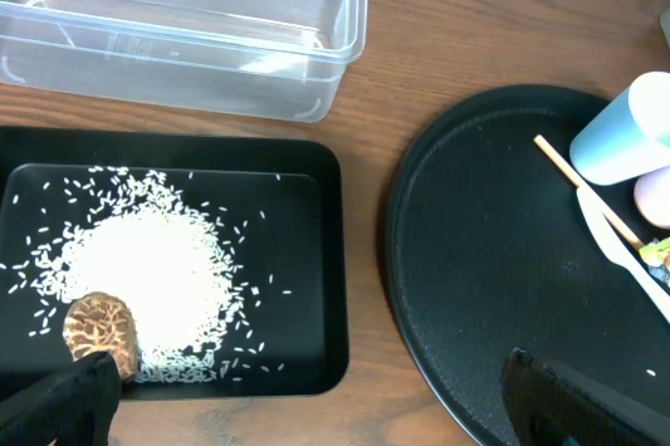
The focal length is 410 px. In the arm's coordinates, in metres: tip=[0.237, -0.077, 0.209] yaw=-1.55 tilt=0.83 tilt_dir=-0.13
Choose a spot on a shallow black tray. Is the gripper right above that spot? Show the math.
Shallow black tray: pixel (503, 280)
Spot straight below the gripper: (263, 376)
Gap right in the picture ~ 0.198 m
Gap up in the picture ~ 0.078 m
Picture right, in the arm's axes = (cos(yaw), sin(yaw)) = (cos(-1.55), sin(-1.55)) = (0.021, -1.000)
Picture up, in the arm's axes = (-sin(yaw), cos(yaw)) = (1.000, 0.021)
Move = gap right * picture right + gap up * picture up = 0.198 * (0.021, -1.000) + 0.078 * (1.000, 0.021) = (0.082, -0.196) m
Goal = tip + move = (0.237, -0.077) + (0.082, -0.196) = (0.319, -0.273) m
Distance to move = sqrt(0.082**2 + (-0.196)**2) = 0.212 m
Lined up (within 0.02 m)? 0.212 >= 0.02, so no
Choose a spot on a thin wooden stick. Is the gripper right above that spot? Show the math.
Thin wooden stick: pixel (558, 161)
Spot straight below the gripper: (263, 376)
Gap right in the picture ~ 0.269 m
Gap up in the picture ~ 0.194 m
Picture right, in the arm's axes = (cos(yaw), sin(yaw)) = (cos(-1.55), sin(-1.55)) = (0.021, -1.000)
Picture up, in the arm's axes = (-sin(yaw), cos(yaw)) = (1.000, 0.021)
Move = gap right * picture right + gap up * picture up = 0.269 * (0.021, -1.000) + 0.194 * (1.000, 0.021) = (0.200, -0.265) m
Goal = tip + move = (0.237, -0.077) + (0.200, -0.265) = (0.437, -0.342) m
Distance to move = sqrt(0.200**2 + (-0.265)**2) = 0.332 m
Lined up (within 0.02 m)? 0.332 >= 0.02, so no
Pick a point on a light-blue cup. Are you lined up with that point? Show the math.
Light-blue cup: pixel (656, 145)
Spot straight below the gripper: (263, 376)
Gap right in the picture ~ 0.289 m
Gap up in the picture ~ 0.169 m
Picture right, in the arm's axes = (cos(yaw), sin(yaw)) = (cos(-1.55), sin(-1.55)) = (0.021, -1.000)
Picture up, in the arm's axes = (-sin(yaw), cos(yaw)) = (1.000, 0.021)
Move = gap right * picture right + gap up * picture up = 0.289 * (0.021, -1.000) + 0.169 * (1.000, 0.021) = (0.175, -0.285) m
Goal = tip + move = (0.237, -0.077) + (0.175, -0.285) = (0.412, -0.362) m
Distance to move = sqrt(0.175**2 + (-0.285)**2) = 0.334 m
Lined up (within 0.02 m)? 0.334 >= 0.02, so no
